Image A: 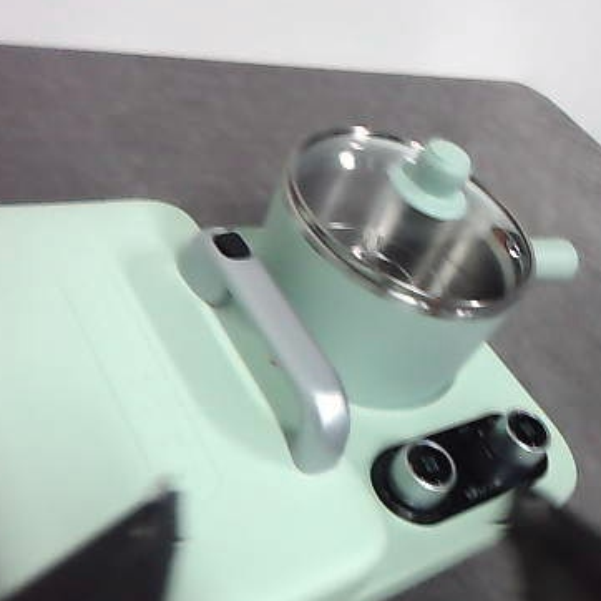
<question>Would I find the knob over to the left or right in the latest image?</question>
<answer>Right.</answer>
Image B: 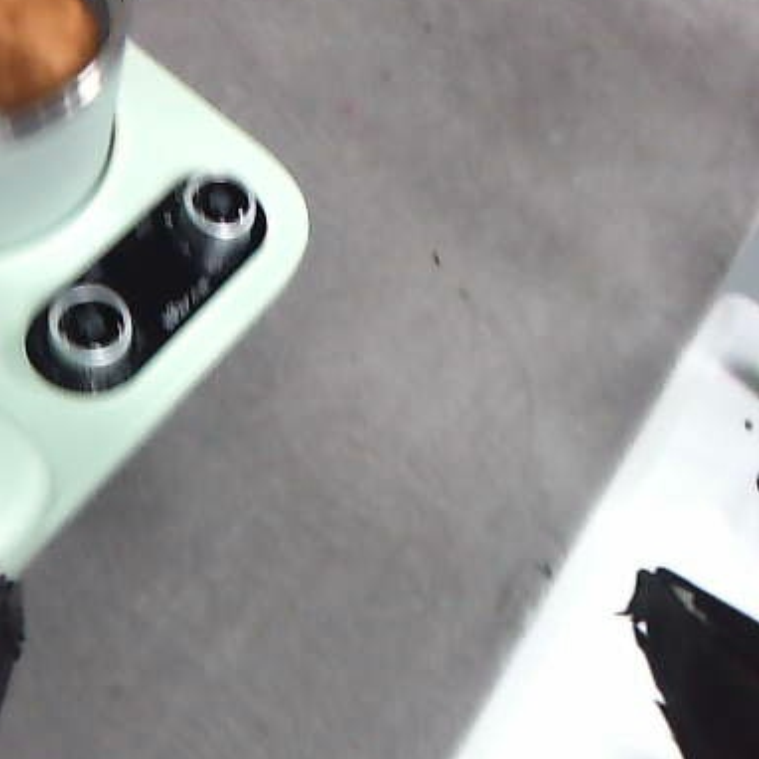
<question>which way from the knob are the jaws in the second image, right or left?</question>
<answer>Right.</answer>
